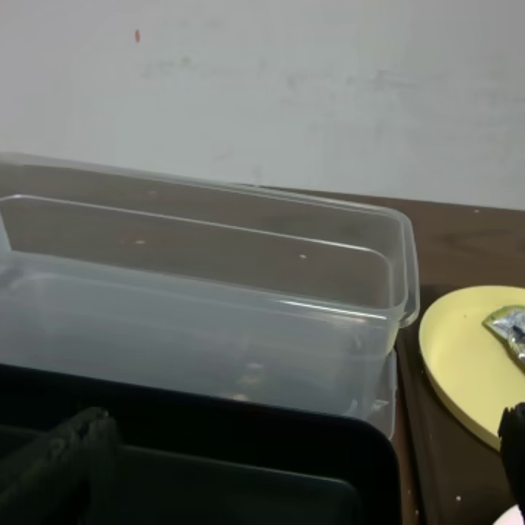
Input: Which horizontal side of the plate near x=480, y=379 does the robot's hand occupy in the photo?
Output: left
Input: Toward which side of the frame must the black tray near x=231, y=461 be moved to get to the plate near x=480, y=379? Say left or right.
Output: right
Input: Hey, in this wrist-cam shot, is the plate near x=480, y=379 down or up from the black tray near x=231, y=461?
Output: up
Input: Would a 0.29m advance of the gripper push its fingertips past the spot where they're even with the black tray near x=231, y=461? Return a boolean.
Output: True
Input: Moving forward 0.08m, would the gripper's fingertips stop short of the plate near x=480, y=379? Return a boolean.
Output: True
